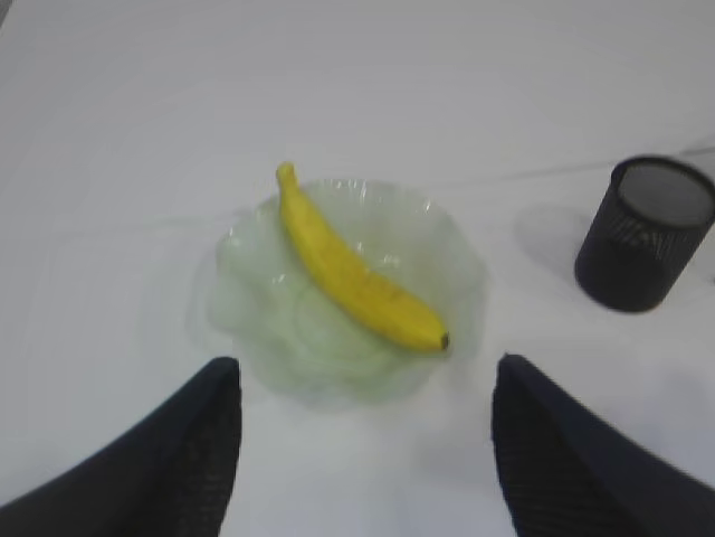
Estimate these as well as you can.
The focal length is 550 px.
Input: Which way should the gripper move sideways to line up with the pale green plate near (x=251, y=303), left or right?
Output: Left
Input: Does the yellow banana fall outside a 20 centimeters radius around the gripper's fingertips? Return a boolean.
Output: True
